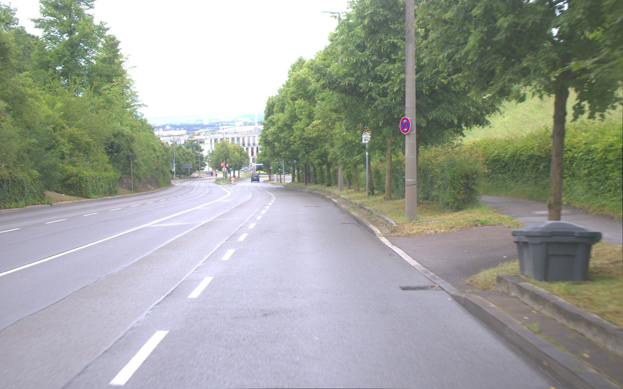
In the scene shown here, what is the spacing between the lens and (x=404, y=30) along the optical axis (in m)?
32.4

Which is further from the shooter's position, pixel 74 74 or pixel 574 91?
pixel 74 74

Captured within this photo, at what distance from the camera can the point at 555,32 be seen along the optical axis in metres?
14.2

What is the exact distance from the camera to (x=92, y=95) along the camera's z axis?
66821mm

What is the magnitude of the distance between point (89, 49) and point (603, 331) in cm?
7035

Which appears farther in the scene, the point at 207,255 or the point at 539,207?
the point at 539,207

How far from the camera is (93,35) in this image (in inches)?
2974

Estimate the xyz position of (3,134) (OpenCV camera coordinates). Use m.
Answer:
(-12.10, -2.20, 43.94)

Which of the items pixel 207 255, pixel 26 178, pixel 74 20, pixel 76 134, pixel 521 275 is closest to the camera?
pixel 521 275

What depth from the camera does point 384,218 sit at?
3393 centimetres

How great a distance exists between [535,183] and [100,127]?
36811 millimetres

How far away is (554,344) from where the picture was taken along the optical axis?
923cm

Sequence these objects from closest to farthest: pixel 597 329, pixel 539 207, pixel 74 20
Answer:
pixel 597 329
pixel 539 207
pixel 74 20

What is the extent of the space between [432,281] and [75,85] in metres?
65.1

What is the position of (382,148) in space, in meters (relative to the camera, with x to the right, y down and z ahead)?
(2.90, -1.67, 44.32)

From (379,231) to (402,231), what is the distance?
2188 mm

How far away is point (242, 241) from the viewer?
82.8ft

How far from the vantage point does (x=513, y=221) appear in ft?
84.0

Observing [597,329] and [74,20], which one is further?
[74,20]

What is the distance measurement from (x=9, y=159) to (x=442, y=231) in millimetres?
23545

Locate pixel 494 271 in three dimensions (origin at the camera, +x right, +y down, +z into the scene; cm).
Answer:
(265, 115, 1594)

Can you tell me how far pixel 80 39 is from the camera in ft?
256

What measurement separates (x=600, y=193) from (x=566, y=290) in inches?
675
